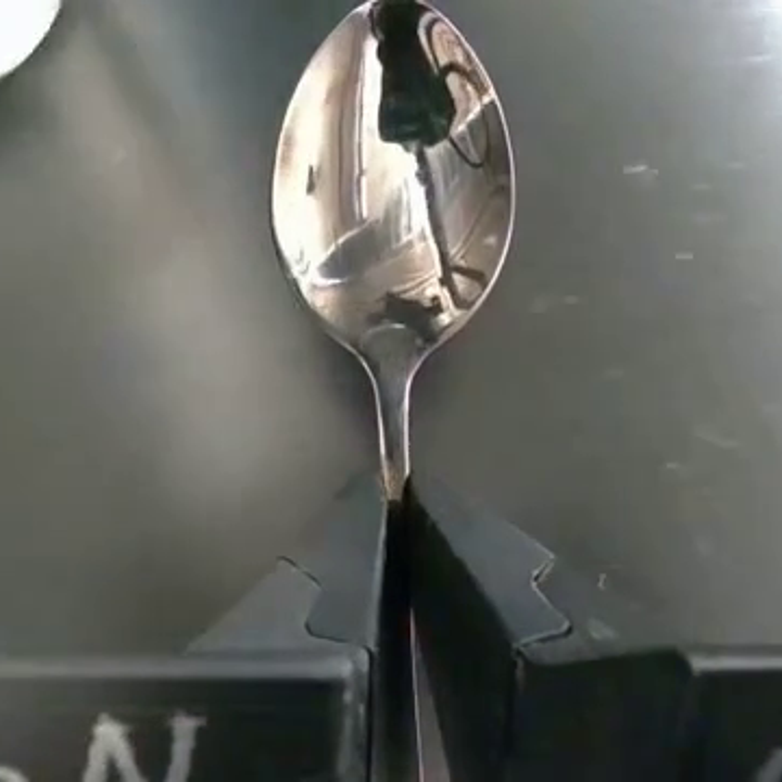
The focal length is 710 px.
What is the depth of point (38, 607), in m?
0.139
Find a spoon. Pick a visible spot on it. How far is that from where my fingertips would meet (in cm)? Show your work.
Where the fingertips would meet: pixel (408, 507), depth ≈ 10.9 cm
Spoon: pixel (396, 166), depth ≈ 11.4 cm
Forward = object depth − fingertip depth = 11.4 − 10.9 = 0.5 cm
Right of the fingertips ≈ -0.1 cm
Down from the fingertips ≈ -5.4 cm
Total distance = √(forward² + right² + down²) = √(0.5² + (-0.1)² + (-5.4)²) = 5.4 cm
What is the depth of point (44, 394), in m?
0.148
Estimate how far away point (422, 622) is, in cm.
9.3
